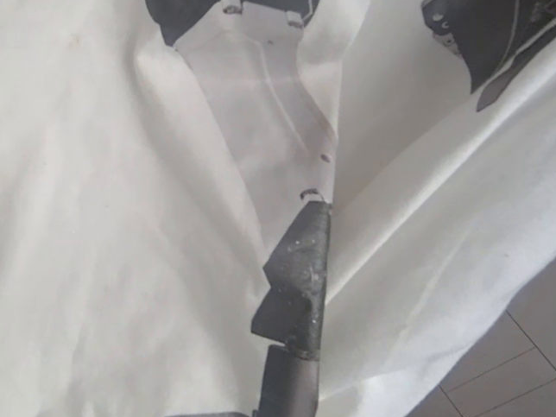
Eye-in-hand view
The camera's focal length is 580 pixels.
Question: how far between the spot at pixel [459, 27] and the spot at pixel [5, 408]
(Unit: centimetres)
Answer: 24.7

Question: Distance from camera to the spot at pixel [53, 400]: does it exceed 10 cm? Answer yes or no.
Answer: yes

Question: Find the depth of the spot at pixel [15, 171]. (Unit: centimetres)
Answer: 22.9

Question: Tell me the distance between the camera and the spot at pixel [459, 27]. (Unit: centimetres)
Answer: 27.2

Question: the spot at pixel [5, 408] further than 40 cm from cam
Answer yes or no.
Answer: no

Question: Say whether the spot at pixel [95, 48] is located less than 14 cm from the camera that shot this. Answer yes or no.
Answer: no

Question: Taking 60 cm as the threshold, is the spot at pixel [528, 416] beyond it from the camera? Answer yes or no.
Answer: yes

